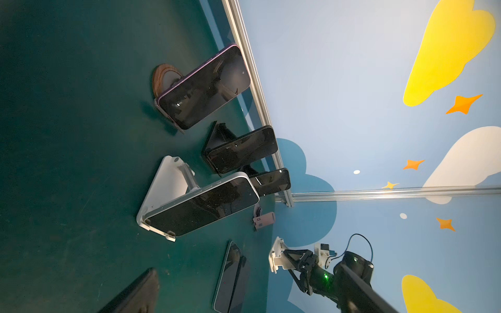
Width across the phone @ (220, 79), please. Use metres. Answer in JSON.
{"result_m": 0.066}
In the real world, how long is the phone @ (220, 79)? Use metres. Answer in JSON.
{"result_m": 0.144}
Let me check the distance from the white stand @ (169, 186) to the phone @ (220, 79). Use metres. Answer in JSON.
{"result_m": 0.172}
